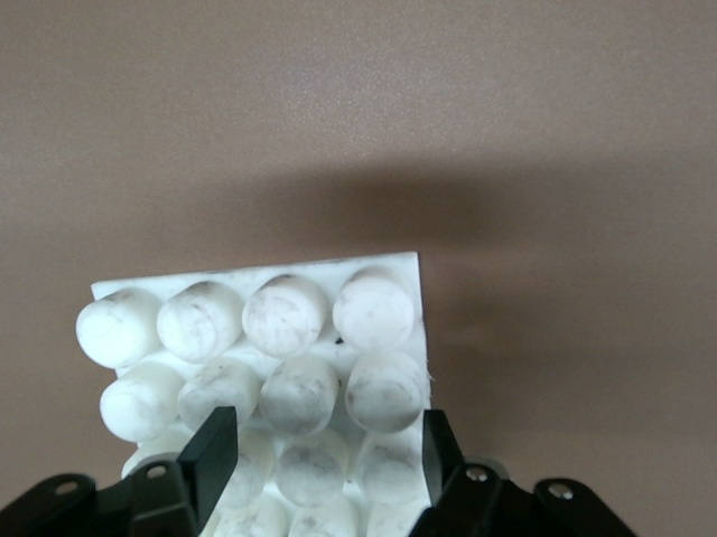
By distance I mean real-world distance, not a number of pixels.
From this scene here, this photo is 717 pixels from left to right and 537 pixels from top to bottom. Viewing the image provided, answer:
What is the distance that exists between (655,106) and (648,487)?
0.142 m

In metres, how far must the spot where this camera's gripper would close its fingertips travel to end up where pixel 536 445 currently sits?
0.080

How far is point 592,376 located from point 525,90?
0.344 ft

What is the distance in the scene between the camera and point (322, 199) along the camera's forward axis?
0.155 m

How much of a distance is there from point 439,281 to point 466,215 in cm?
2.5

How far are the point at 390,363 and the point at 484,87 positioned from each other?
0.094 m

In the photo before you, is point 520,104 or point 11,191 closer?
point 520,104

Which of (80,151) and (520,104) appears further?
(80,151)

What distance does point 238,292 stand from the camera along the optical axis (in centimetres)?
15.6

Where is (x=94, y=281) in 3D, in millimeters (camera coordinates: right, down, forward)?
(-107, 4, 173)

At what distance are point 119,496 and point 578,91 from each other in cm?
17.6

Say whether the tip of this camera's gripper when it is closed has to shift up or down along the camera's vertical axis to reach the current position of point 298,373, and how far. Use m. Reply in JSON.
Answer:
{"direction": "up", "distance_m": 0.026}

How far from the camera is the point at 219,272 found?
16.1 cm

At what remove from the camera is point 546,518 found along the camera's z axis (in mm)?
98

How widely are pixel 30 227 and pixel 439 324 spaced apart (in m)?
0.165

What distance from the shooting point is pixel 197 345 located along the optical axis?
0.143 m

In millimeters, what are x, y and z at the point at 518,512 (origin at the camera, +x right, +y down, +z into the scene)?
(38, 59, 104)

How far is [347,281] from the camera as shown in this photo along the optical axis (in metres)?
0.139

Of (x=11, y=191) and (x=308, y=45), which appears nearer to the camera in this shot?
(x=308, y=45)

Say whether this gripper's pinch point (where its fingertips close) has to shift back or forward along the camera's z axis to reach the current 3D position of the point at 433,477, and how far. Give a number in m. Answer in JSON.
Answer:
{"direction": "back", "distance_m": 0.033}

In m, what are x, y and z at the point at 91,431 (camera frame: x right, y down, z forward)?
(-0.121, 0.072, 0.192)

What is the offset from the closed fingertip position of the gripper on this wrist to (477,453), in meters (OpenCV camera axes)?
(0.058, 0.014, 0.009)

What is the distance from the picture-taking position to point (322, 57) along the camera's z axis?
14.3 cm

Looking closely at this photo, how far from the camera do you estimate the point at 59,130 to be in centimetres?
15.9

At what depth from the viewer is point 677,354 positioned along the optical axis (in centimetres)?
15.4
